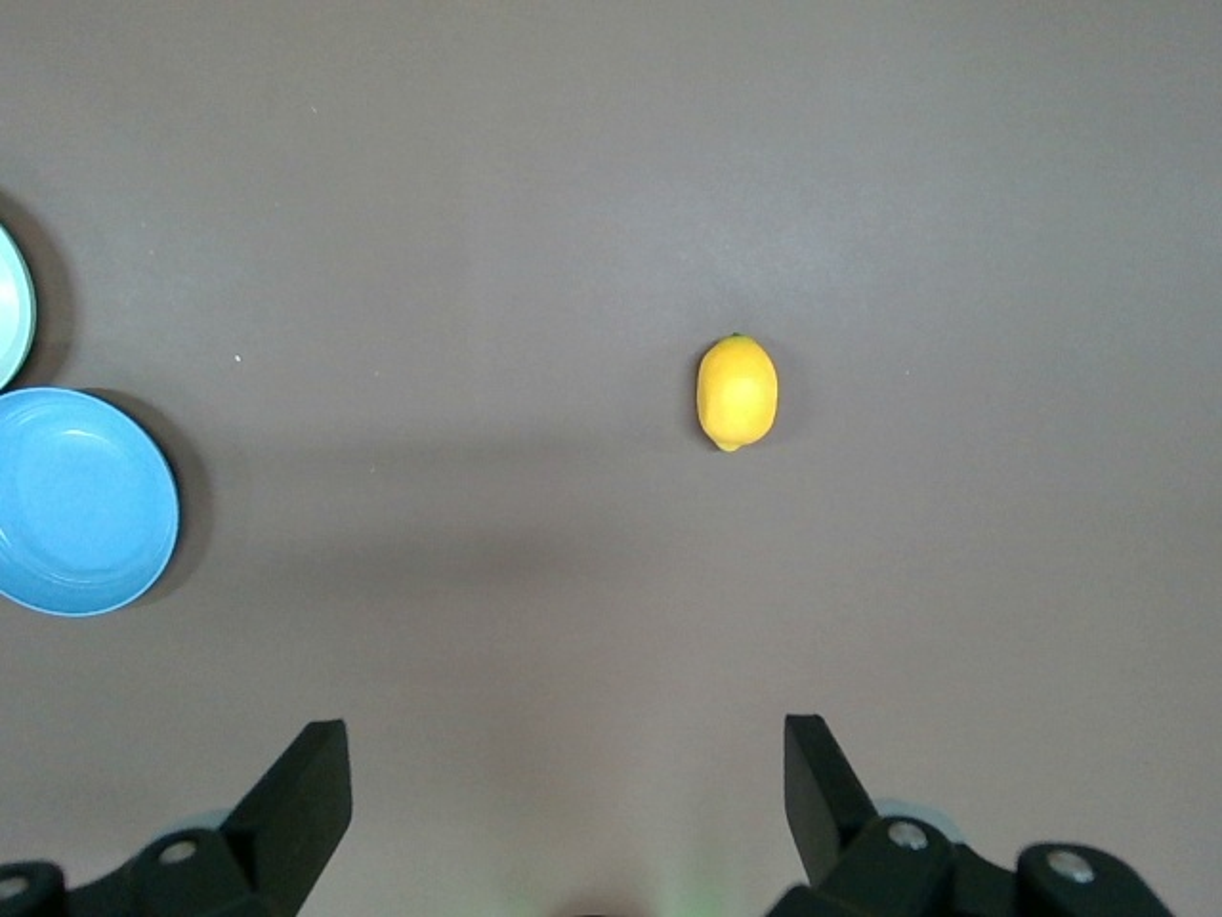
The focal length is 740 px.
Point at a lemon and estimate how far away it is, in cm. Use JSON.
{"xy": [736, 394], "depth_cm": 54.7}
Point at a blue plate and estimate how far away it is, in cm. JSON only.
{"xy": [77, 499], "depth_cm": 62.6}
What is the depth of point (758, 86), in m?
0.568
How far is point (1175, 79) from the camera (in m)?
0.561
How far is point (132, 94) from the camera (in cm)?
57.6
